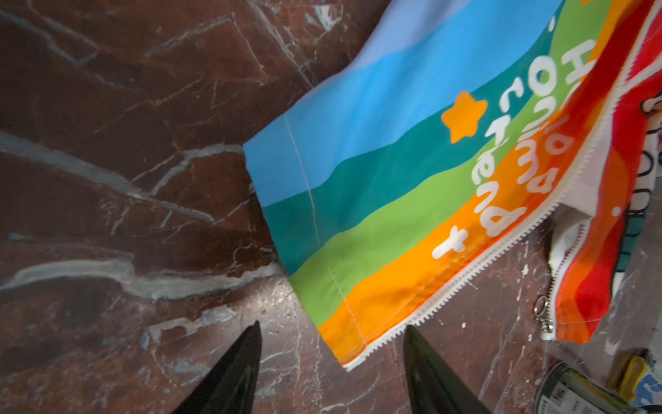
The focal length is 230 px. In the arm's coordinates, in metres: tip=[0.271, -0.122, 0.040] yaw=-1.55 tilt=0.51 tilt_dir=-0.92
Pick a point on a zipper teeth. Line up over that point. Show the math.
Zipper teeth: pixel (466, 273)
Spot straight below the gripper: (307, 307)
Offset right in the image ≈ 0.112 m
Offset up in the image ≈ -0.003 m
Image right, in the arm's axes = (cos(yaw), sin(yaw)) = (cos(-1.55), sin(-1.55)) = (0.021, -1.000)
Image up, in the arm's axes = (-sin(yaw), cos(yaw)) = (1.000, 0.021)
Move = offset right * image right + offset up * image up = 0.112 * (0.021, -1.000) + (-0.003) * (1.000, 0.021) = (-0.001, -0.112) m
Goal = tip + move = (0.271, -0.122) + (-0.001, -0.112) = (0.270, -0.234) m
Distance to move = sqrt((-0.001)^2 + (-0.112)^2) = 0.112 m
Lined up to begin with (within 0.02 m)? 0.112 >= 0.02, so no
